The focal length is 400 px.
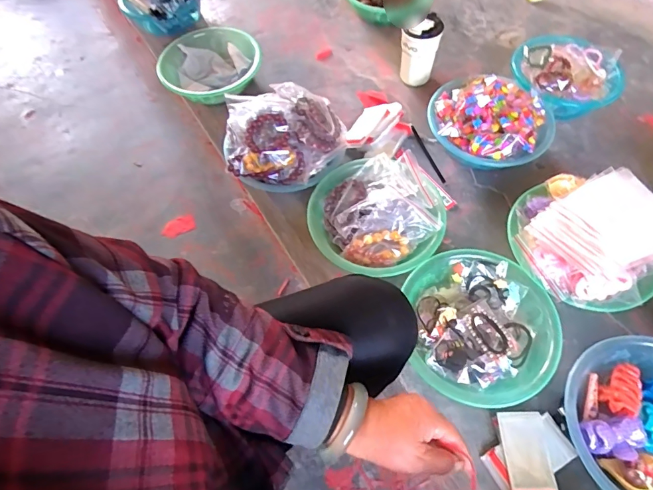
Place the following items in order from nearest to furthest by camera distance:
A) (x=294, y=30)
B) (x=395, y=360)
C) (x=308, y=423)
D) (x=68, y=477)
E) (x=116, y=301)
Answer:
(x=68, y=477) < (x=116, y=301) < (x=308, y=423) < (x=395, y=360) < (x=294, y=30)

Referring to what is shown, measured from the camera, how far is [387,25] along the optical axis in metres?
1.040

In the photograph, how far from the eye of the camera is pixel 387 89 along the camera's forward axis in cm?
95.2

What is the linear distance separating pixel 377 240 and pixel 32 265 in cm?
53.8

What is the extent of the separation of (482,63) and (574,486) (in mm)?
863

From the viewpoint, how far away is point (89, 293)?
248mm

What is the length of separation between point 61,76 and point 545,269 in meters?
1.571

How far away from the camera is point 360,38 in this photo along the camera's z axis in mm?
1052

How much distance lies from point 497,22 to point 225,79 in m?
0.708

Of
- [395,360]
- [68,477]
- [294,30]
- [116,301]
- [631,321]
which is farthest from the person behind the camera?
[294,30]

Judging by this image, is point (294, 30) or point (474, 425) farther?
point (294, 30)

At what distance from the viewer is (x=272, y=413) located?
1.174ft

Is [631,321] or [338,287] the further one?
[631,321]

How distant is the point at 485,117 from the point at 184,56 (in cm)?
74.5

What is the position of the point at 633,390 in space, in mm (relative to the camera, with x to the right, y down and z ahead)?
(445, 210, 581)

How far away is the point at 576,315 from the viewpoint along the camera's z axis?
2.211 ft

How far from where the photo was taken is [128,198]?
1.128 m

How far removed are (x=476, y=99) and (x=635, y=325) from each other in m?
0.479

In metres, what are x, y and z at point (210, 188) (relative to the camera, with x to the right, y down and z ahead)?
(-0.314, -0.153, 1.080)

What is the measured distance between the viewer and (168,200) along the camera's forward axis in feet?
3.639

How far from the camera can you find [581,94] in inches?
32.02

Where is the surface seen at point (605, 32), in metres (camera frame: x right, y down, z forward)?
(0.727, -0.552, 1.045)

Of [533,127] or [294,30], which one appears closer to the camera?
[533,127]
